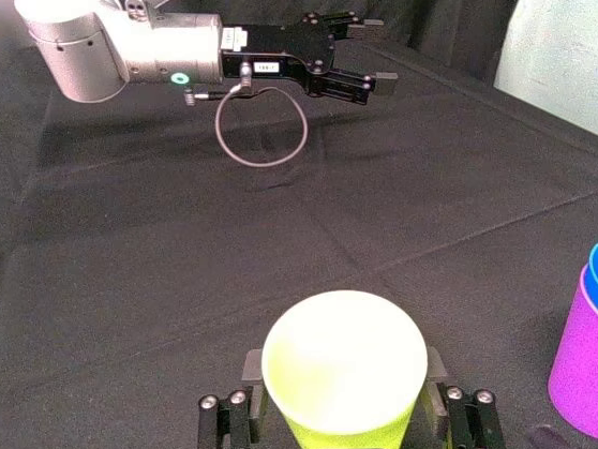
camera to the surface at [187, 54] distance pls
(Unit: centimetres) Round it. Format: JSON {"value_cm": 35}
How much farther off is the surface at [299, 95] than the surface at [447, 223], in centimetres? Round it. Format: JSON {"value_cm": 24}
I want the depth gap: how far behind the surface at [119, 414] is the surface at [458, 267], in centimetres? Round it. Format: JSON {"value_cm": 8}
More than 20 cm between the camera and the surface at [194, 81]? Format: JSON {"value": true}
Depth to the surface at [145, 391], please. (Unit: centimetres) Round it. Format: JSON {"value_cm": 25}
How much distance lies between the surface at [447, 223] and the surface at [119, 414], point to point, in centimetres? Round it. Format: JSON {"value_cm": 28}
